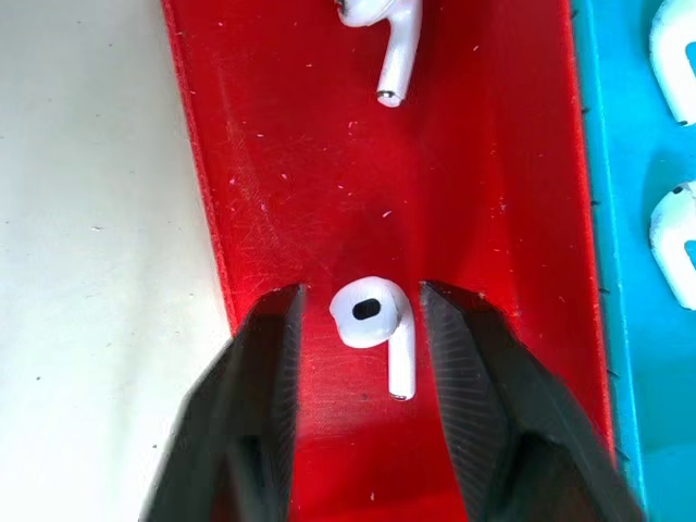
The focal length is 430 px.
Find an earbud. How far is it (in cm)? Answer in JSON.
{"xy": [371, 310], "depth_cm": 11.0}
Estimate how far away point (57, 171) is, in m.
0.11
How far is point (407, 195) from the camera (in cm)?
11.6
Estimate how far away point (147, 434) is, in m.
0.12
